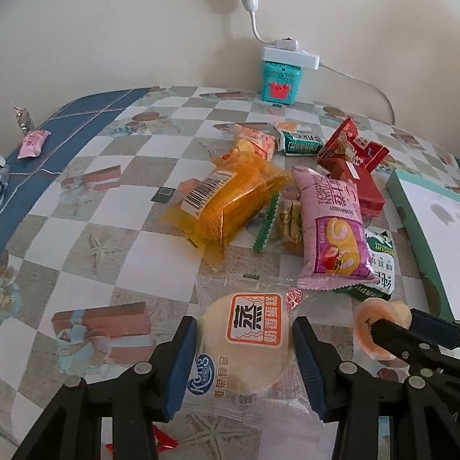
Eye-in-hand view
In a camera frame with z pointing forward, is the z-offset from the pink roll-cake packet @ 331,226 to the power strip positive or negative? positive
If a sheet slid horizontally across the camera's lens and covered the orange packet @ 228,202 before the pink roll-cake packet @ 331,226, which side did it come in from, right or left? left
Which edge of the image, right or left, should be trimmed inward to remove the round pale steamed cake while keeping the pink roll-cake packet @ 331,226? left
